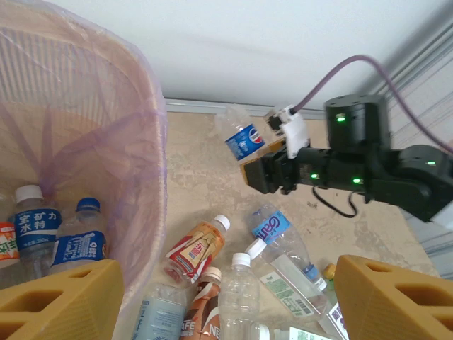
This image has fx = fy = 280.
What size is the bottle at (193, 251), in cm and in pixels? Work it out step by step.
Real span ~ 13.2 cm
Opposite edges: (172, 278), (223, 216)
Span in pixels = sqrt((223 - 172)**2 + (278 - 216)**2) = 80 px
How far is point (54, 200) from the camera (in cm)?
39.6
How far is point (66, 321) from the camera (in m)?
0.064
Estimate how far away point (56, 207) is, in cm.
39.1
